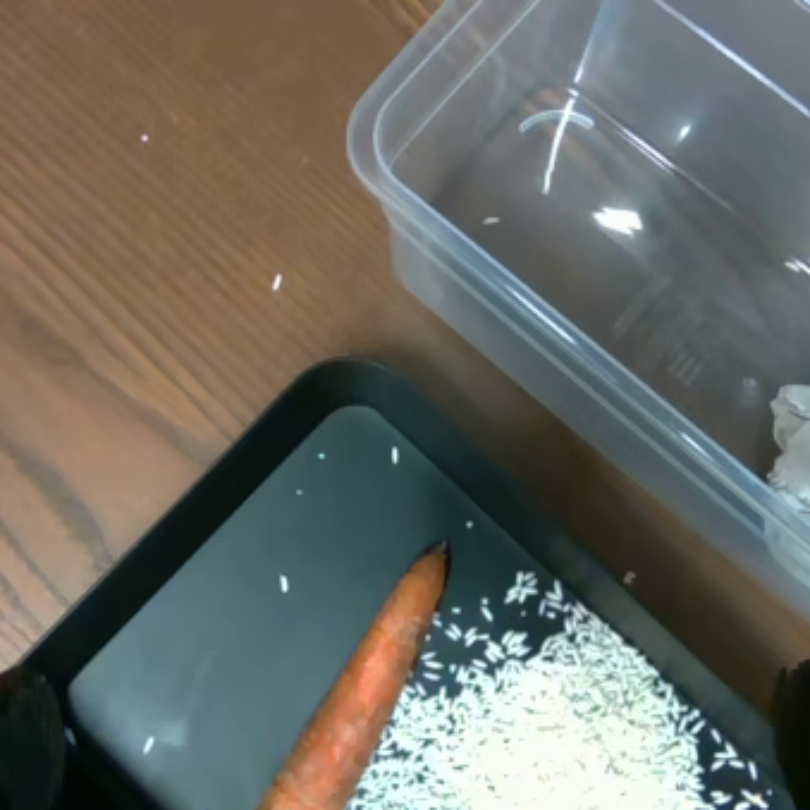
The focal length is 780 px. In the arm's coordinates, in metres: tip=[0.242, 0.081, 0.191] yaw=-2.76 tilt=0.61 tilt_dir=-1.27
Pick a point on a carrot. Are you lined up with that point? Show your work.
Carrot: at (314, 787)
Going straight down, the gripper lands at: (377, 603)
Offset right in the image ≈ -0.021 m
Offset up in the image ≈ -0.060 m
Image right, in the arm's axes = (cos(yaw), sin(yaw)) = (cos(-2.76), sin(-2.76)) = (-0.928, -0.372)
Image up, in the arm's axes = (-sin(yaw), cos(yaw)) = (0.372, -0.928)
Move = offset right × image right + offset up × image up = -0.021 × (-0.928, -0.372) + (-0.060) × (0.372, -0.928) = (-0.003, 0.063) m
Target = tip + move = (0.242, 0.081) + (-0.003, 0.063) = (0.239, 0.144) m
Length of the move = √((-0.003)² + 0.063²) = 0.063 m
Lined up (within 0.02 m)? 0.063 ≥ 0.02, so no
